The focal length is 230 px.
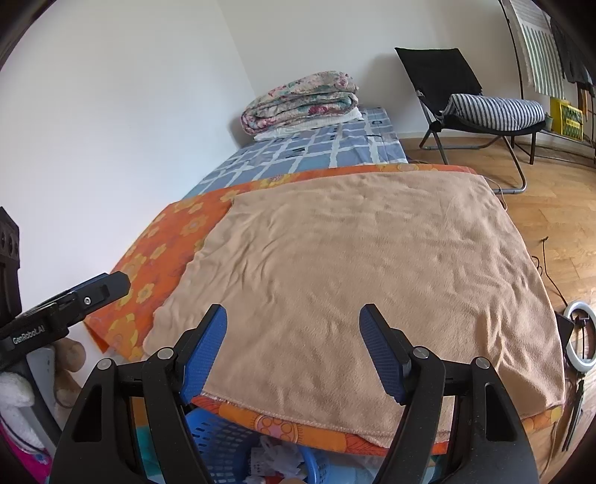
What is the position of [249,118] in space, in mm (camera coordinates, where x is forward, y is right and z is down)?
(1254, -273, -804)

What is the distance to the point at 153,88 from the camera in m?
0.76

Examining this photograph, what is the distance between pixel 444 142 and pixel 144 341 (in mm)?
1946

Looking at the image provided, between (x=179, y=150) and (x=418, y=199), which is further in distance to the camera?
(x=179, y=150)

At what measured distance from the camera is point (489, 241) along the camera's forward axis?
0.27 metres

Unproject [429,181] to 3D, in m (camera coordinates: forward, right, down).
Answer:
(0.431, 0.303, -0.146)

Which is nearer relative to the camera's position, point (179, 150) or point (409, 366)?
point (409, 366)

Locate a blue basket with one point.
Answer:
(220, 439)

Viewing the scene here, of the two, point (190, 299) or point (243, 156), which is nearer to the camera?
point (190, 299)

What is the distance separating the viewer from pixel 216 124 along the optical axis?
4.015 feet

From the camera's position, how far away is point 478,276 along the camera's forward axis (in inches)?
9.51

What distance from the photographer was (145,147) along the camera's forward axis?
0.80 m

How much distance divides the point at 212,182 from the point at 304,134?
57.1 cm

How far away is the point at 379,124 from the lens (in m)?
0.97

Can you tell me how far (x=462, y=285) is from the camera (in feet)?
0.80

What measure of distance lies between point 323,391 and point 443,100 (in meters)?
1.53

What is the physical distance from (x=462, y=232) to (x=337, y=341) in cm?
27.2

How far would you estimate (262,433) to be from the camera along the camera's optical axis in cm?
19.6
